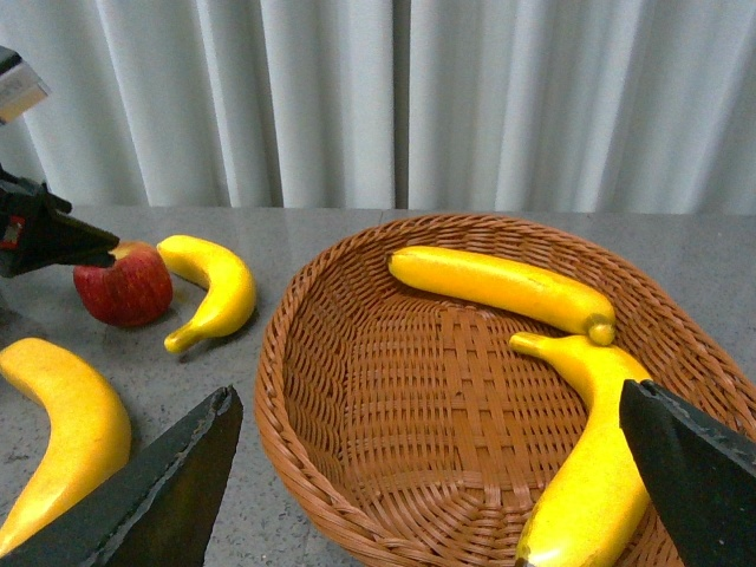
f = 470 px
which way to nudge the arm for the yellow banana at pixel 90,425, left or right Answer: Left
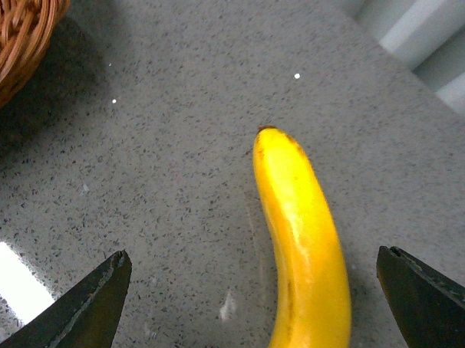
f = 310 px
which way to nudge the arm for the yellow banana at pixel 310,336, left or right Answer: Right
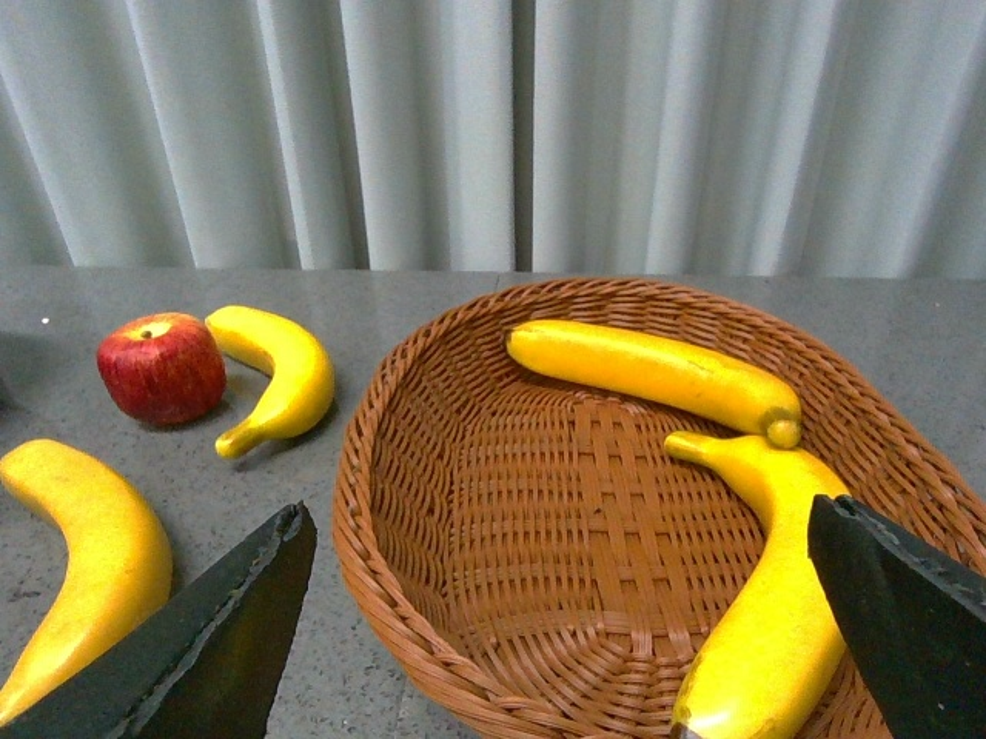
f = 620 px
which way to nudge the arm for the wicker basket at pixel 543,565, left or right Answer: Right
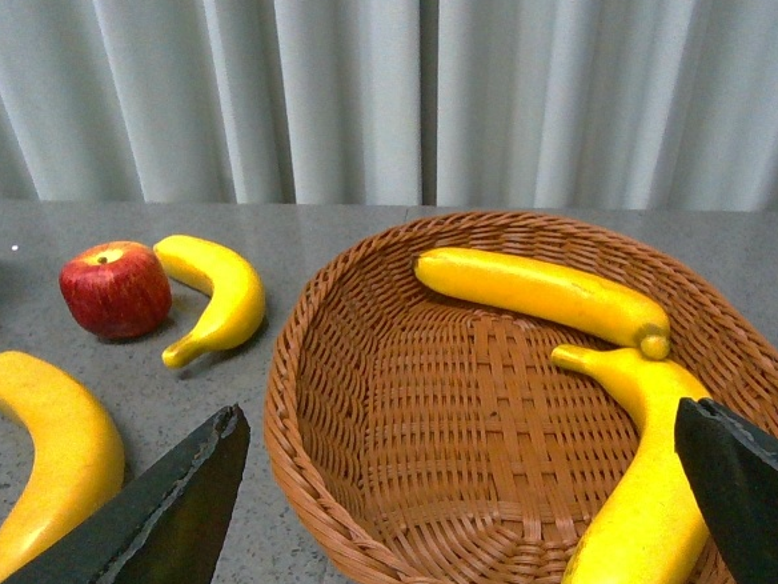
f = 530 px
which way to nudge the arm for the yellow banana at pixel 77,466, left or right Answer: Left
